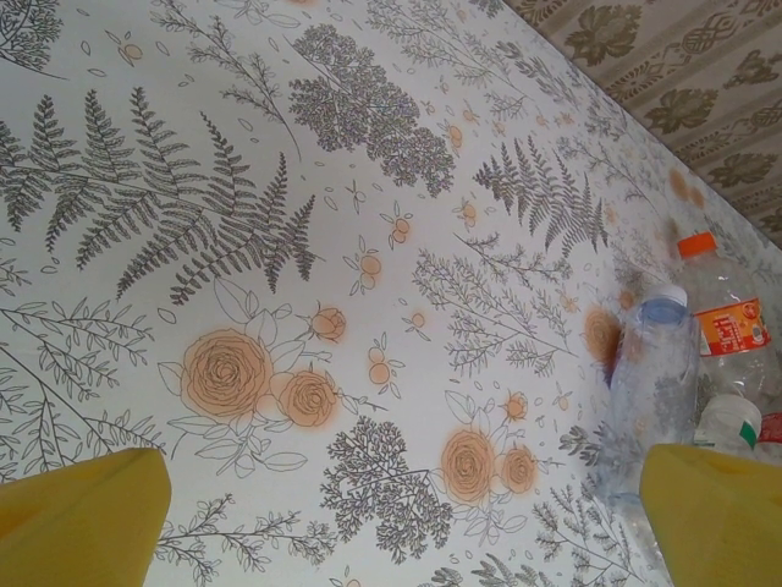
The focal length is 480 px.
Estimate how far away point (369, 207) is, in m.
0.282
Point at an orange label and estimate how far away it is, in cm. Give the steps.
Position in the image: (731, 329)
Endpoints: (725, 306), (736, 351)
Size in pixels = √((736 - 725)² + (351 - 306)²) = 46 px
True size ≈ 4.1 cm
Depth = focal length × true size / size in pixels = 480 × 4.1 / 46 = 42.8 cm
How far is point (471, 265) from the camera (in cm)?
31.7
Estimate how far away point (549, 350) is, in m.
0.340
